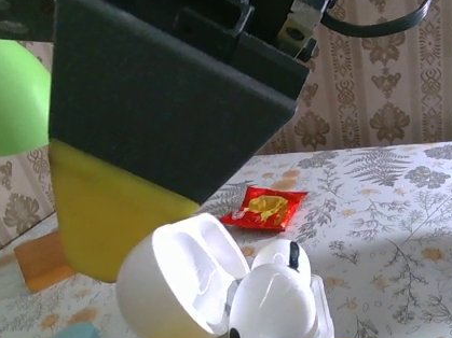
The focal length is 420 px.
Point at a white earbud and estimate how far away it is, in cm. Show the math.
Pixel: (273, 305)
Endpoints: (231, 308), (314, 308)
Span in the image = 314 − 231 = 83 px
True span ≈ 1.4 cm
Distance = focal length × true span / span in the image = 420 × 1.4 / 83 = 7.1 cm
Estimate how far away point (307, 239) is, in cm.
48.5
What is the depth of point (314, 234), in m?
0.49
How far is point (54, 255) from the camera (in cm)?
53.3
